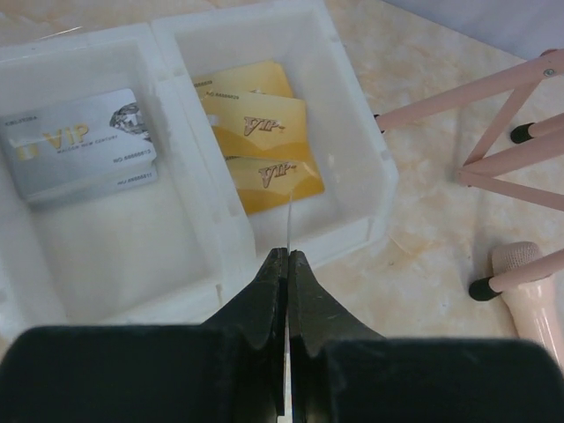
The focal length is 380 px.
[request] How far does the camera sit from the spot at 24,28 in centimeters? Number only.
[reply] 27.8
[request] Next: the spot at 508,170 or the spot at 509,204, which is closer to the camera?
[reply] spot at 508,170
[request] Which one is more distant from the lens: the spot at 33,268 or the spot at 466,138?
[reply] spot at 466,138
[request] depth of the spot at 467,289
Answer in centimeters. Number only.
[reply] 35.3
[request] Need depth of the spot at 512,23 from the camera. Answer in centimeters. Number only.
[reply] 40.0
